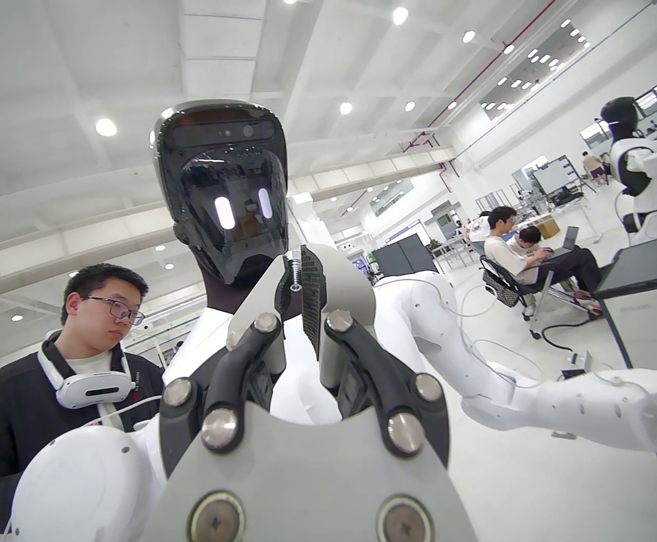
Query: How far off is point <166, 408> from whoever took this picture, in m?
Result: 0.066 m.
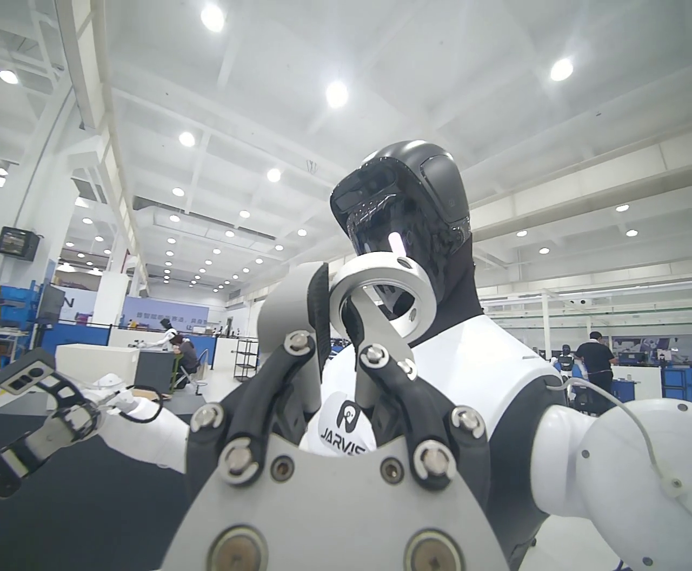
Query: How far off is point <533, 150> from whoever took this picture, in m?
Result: 4.190 m.
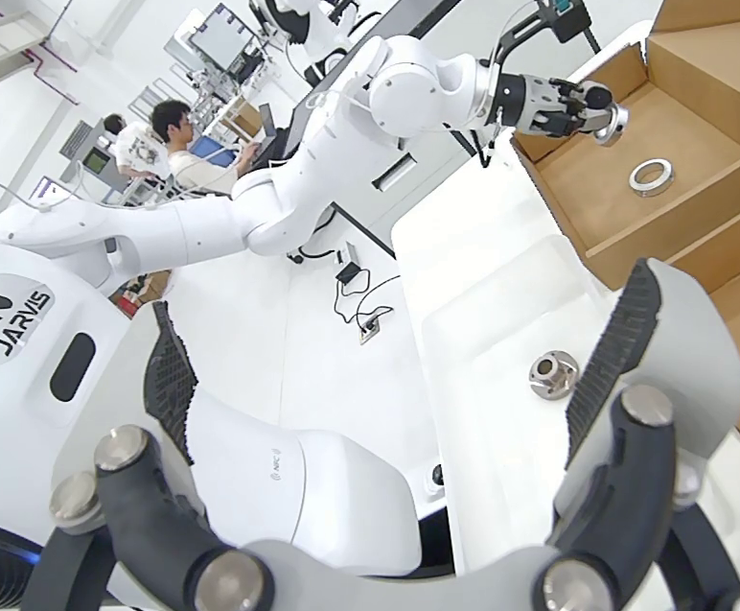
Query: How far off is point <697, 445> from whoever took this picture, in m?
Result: 0.076 m.
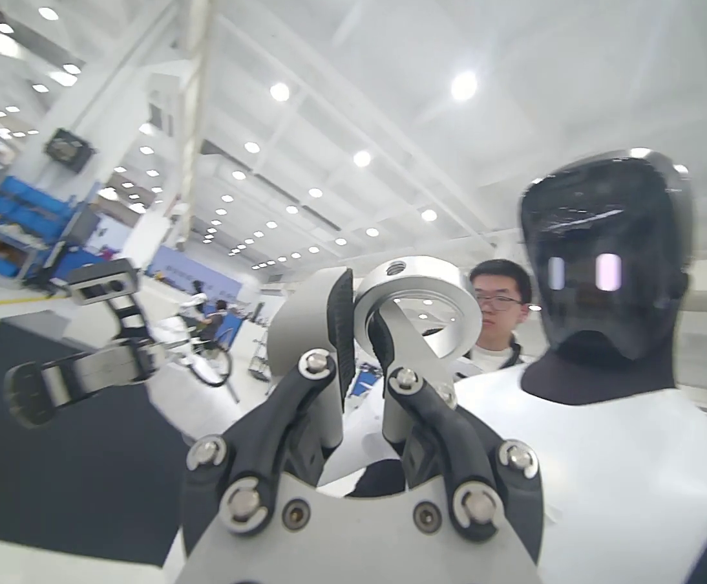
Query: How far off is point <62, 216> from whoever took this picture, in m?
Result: 4.498 m.
